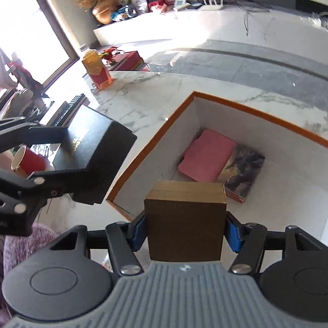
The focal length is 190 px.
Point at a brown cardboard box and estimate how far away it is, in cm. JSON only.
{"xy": [186, 219], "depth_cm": 10.6}
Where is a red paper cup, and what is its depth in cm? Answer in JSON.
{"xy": [28, 161], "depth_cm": 38.8}
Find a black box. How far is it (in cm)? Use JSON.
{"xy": [99, 156], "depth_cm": 13.9}
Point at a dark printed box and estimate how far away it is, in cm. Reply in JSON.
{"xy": [245, 171], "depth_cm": 30.4}
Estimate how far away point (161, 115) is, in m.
0.433
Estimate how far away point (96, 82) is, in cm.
53.8
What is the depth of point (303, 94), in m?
0.906
